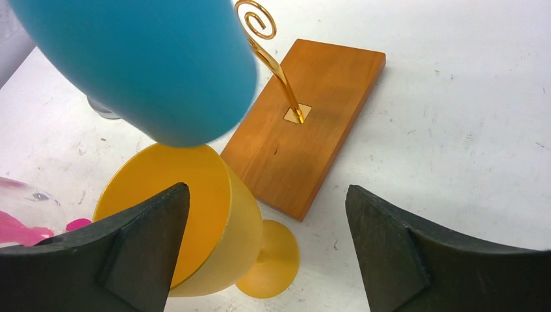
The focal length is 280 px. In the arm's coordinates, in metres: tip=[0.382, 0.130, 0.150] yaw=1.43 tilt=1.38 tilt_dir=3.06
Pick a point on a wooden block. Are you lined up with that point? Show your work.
Wooden block: at (280, 153)
Going straight down, the gripper lands at: (315, 243)
Gap right in the image ≈ -0.028 m
Gap up in the image ≈ 0.093 m
Image right, in the arm's axes = (cos(yaw), sin(yaw)) = (cos(1.43), sin(1.43)) = (0.140, 0.990)
Image up, in the arm's axes = (-sin(yaw), cos(yaw)) = (-0.990, 0.140)
Move = gap right · image right + gap up · image up = -0.028 · (0.140, 0.990) + 0.093 · (-0.990, 0.140) = (-0.096, -0.015) m
New position = tip + move = (0.382, 0.130) + (-0.096, -0.015) = (0.286, 0.115) m
Distance to move = √((-0.096)² + (-0.015)²) = 0.097 m
Lined up (within 0.02 m)? 0.097 ≥ 0.02, so no
